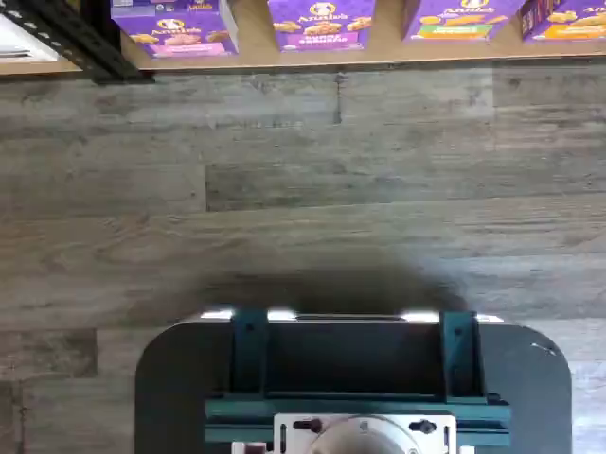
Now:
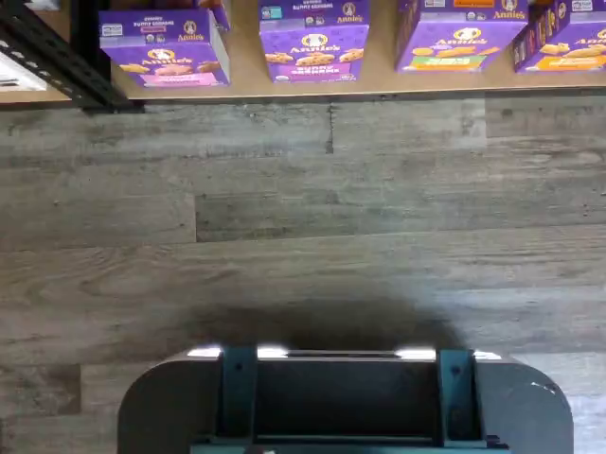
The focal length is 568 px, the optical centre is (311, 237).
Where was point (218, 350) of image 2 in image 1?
[230, 312]
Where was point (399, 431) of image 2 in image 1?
[403, 389]
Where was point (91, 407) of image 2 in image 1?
[107, 369]
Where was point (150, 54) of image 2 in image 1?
[159, 24]
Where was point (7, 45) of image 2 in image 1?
[19, 16]
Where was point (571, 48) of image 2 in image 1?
[579, 16]
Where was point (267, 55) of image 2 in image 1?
[275, 24]
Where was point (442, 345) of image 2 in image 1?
[446, 309]
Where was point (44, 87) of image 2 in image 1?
[55, 58]
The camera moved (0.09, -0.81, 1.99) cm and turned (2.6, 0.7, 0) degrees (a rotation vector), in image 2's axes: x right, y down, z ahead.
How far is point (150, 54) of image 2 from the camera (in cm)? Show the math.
Same point in image 1: (159, 24)
Lens distortion: small
Corrected for the turn = (159, 24) rotated by (-2.6, -0.7, 0) degrees = (154, 52)
Shift in x = 154 − 150 = 4 px, too small to triangulate
Depth by eye ≈ 75.0 cm
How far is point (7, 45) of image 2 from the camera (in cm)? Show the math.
Same point in image 1: (19, 16)
Lens distortion: small
Corrected for the turn = (19, 16) rotated by (-2.6, -0.7, 0) degrees = (15, 44)
Shift in x = 15 − 7 = 8 px, too small to triangulate
Depth by eye ≈ 67.9 cm
